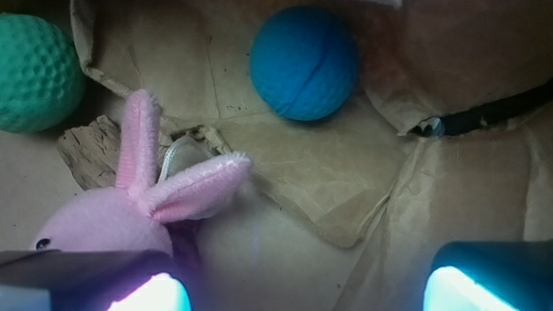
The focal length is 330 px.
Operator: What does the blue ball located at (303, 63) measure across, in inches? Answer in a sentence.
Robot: In reality, the blue ball located at (303, 63) is 1.6 inches wide.
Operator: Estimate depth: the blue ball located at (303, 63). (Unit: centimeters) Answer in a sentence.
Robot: The camera is separated from the blue ball located at (303, 63) by 10.9 centimeters.
